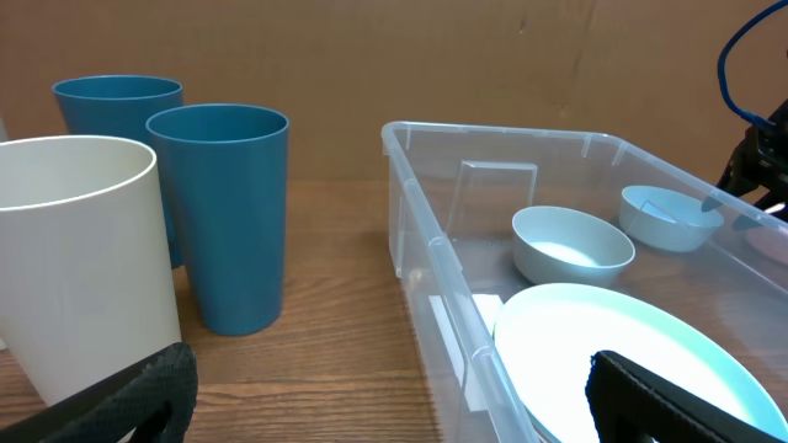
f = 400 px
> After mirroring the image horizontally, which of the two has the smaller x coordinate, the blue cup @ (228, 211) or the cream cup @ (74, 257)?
The blue cup
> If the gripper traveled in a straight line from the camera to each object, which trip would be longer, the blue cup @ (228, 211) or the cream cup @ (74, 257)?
The blue cup
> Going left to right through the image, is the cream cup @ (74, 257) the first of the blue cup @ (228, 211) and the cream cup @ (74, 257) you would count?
Yes
